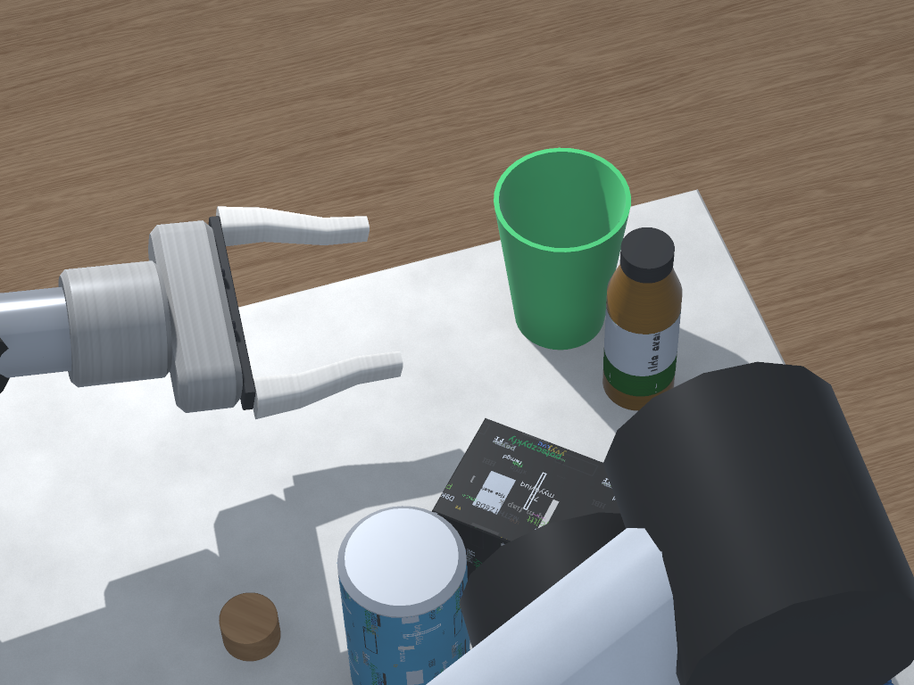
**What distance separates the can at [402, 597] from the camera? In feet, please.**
About 3.7 ft.

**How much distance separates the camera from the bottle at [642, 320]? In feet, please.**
About 4.2 ft.

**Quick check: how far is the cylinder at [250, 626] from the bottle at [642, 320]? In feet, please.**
About 0.9 ft.

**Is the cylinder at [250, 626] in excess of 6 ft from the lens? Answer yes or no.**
No.

